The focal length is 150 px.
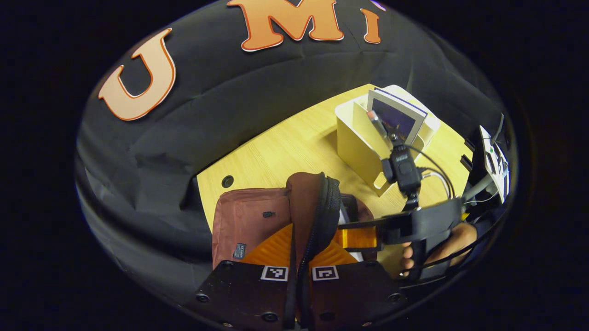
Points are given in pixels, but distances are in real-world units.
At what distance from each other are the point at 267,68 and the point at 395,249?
69.7 cm

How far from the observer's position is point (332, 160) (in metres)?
0.478

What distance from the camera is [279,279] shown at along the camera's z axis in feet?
0.183

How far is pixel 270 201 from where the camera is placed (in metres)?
0.356

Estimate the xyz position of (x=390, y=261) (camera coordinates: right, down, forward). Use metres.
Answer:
(0.266, 0.291, 0.260)

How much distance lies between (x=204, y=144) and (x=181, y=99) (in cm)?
21.6

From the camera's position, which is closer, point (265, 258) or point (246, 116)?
point (265, 258)

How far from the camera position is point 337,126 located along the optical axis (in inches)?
14.69

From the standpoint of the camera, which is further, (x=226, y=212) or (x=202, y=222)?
(x=202, y=222)

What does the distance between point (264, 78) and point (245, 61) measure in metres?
0.099

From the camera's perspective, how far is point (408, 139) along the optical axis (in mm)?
288

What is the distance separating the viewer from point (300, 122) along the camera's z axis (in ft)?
2.014

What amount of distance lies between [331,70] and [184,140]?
63.3 centimetres

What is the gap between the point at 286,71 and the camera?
378 mm

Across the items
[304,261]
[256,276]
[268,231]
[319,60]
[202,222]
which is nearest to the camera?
[256,276]

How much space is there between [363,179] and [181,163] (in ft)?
2.165

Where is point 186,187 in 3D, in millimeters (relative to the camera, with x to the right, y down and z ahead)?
(-464, 92, 508)

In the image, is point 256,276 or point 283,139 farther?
point 283,139

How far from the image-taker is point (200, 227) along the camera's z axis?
0.458 m

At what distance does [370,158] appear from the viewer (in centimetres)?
31.6

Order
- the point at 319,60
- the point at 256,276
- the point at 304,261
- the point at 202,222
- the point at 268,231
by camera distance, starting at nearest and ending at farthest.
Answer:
the point at 256,276 < the point at 304,261 < the point at 268,231 < the point at 319,60 < the point at 202,222

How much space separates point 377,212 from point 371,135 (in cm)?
25.2

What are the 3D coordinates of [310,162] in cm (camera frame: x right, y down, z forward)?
(5.6, -2.5, 49.2)
